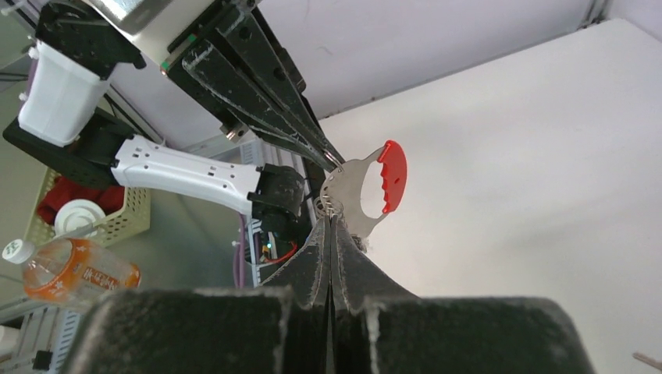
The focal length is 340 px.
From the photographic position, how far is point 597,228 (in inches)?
19.14

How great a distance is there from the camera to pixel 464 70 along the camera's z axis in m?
0.732

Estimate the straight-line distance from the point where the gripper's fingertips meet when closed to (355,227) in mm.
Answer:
139

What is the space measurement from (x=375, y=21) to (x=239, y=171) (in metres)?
0.417

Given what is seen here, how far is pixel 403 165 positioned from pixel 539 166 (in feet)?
1.311

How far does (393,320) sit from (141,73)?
2.445 feet

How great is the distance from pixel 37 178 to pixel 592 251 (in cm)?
112.5

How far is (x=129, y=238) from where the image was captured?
67.6 centimetres

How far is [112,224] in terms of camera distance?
62.8 centimetres

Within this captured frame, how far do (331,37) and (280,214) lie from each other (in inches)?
15.55

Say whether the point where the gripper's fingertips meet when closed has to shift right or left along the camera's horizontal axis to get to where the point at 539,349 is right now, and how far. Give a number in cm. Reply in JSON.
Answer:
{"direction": "right", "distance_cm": 2.0}

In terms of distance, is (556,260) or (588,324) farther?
(556,260)

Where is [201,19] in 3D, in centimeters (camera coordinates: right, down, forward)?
(-7.7, -9.8, 19.5)

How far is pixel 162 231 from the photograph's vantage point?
2.189 feet

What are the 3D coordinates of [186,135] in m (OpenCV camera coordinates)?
(-0.338, -0.118, 0.772)

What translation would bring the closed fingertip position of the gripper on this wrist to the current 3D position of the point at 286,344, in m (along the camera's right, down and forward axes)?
(-0.003, -0.001, -0.115)

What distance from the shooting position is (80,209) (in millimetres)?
660

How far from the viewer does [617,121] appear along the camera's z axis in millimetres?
574

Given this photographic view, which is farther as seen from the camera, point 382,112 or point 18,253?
point 382,112

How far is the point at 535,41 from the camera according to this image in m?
0.791

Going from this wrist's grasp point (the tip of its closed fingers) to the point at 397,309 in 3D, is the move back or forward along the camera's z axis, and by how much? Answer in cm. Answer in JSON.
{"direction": "back", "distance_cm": 11.8}

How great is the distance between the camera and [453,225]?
1.773 ft

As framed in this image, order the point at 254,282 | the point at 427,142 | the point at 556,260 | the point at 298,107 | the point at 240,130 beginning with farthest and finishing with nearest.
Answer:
the point at 427,142 > the point at 254,282 > the point at 556,260 > the point at 240,130 > the point at 298,107

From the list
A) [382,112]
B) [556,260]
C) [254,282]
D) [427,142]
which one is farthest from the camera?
[382,112]

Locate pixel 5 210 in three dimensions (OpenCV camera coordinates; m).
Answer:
(-0.750, 0.054, 0.760)

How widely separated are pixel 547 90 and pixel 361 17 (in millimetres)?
388

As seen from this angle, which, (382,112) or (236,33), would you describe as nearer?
(236,33)
